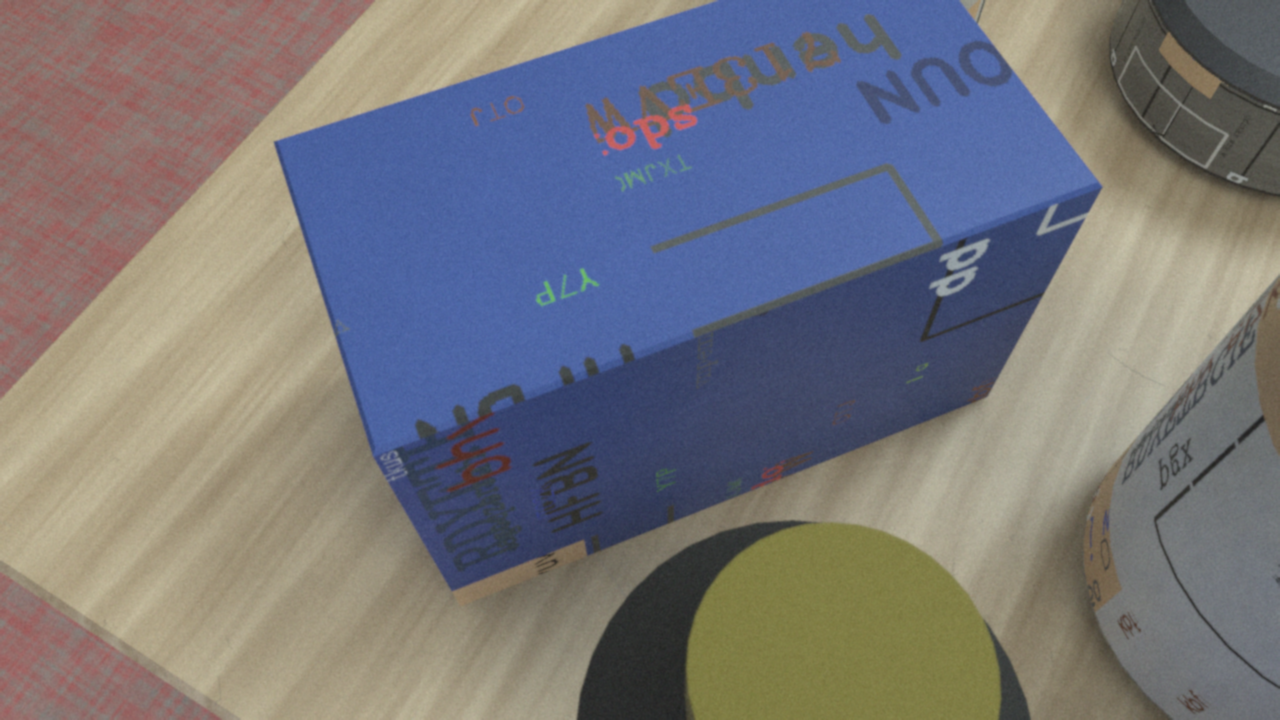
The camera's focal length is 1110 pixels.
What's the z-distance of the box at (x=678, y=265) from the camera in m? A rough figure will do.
Approx. 0.18 meters.
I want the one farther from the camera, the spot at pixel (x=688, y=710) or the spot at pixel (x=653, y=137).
The spot at pixel (x=653, y=137).
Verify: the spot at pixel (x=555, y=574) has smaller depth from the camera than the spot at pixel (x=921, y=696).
No.
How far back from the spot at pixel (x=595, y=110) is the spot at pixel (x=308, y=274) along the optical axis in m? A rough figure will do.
Approx. 0.08 meters.
